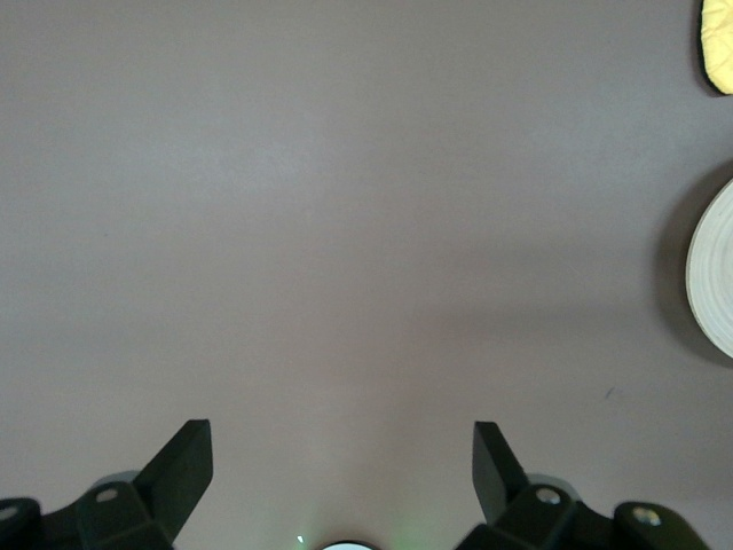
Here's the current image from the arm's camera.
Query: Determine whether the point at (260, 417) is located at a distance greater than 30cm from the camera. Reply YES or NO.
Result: YES
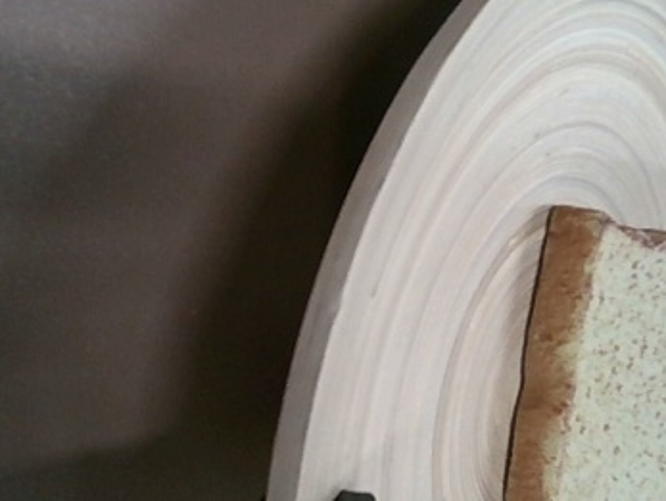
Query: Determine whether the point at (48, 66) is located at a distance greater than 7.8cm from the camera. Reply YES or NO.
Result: YES
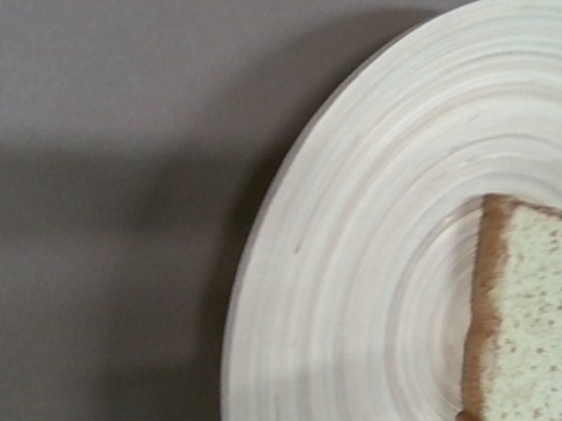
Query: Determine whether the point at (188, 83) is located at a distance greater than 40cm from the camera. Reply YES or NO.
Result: NO
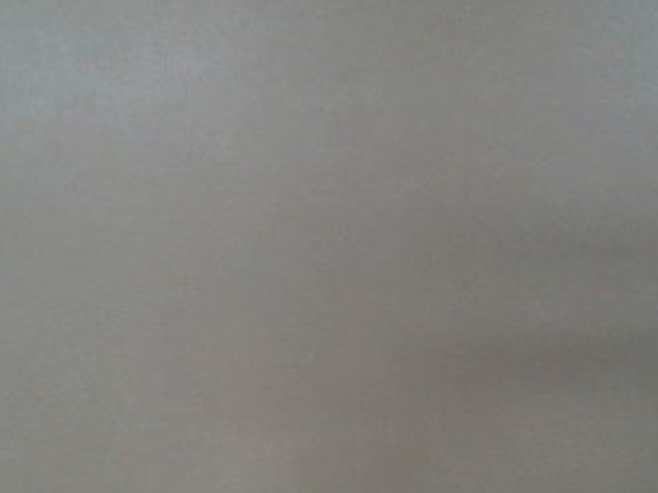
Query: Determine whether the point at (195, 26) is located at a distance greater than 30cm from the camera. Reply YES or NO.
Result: YES
